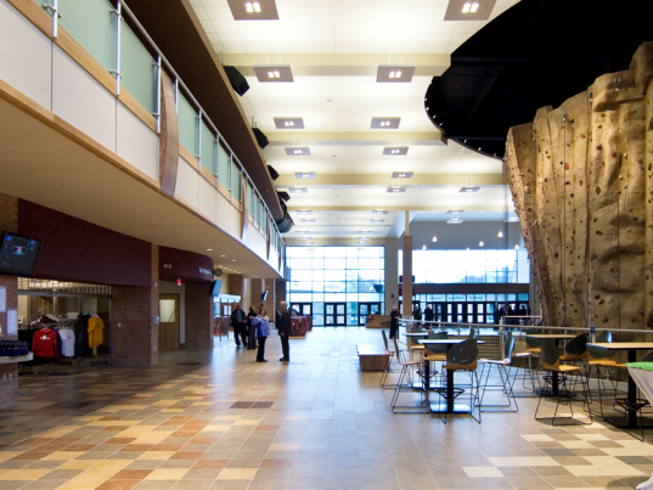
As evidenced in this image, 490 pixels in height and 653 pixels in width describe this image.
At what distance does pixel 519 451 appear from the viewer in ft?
17.7

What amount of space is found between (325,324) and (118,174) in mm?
33413

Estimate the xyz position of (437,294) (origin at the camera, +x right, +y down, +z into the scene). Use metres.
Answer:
(6.04, 2.72, 33.24)

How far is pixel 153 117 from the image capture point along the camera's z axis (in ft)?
22.9

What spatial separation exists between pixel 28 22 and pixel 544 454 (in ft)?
17.4

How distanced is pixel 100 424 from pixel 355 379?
4748mm

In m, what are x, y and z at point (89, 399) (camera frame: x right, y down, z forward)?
(-3.30, 2.15, 8.74)

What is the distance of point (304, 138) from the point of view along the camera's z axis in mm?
16629

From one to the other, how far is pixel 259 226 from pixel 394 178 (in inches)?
251

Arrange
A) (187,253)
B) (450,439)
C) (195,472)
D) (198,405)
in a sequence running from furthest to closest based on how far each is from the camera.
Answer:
(187,253) → (198,405) → (450,439) → (195,472)

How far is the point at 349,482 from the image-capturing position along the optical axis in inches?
179

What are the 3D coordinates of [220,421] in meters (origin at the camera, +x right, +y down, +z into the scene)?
(-1.18, 1.98, 6.97)

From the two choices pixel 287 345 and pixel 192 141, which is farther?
pixel 287 345

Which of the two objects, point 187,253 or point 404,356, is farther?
point 187,253

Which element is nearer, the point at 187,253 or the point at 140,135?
the point at 140,135

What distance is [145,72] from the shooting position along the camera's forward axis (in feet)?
22.4

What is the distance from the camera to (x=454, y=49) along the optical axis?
11.5 m

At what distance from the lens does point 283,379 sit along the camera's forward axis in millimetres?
10715

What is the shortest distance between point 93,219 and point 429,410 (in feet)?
19.9

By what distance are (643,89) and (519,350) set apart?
18.8ft

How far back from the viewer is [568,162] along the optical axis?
41.1ft

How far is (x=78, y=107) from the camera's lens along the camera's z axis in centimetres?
510

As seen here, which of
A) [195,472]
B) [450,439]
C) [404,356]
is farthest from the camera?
[404,356]
